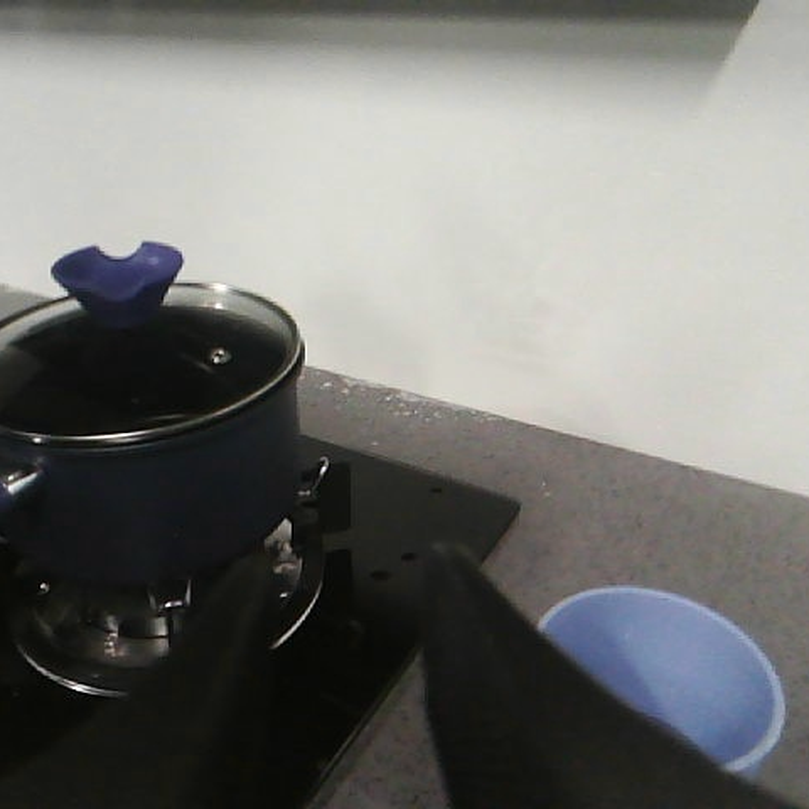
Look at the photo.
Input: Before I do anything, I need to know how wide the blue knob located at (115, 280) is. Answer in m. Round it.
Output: Approximately 0.05 m.
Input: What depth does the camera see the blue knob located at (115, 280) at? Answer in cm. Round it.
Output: Approximately 39 cm.
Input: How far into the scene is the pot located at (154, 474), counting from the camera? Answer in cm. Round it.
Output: Approximately 35 cm.
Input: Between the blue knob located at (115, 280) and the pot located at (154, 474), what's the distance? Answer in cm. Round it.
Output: Approximately 10 cm.
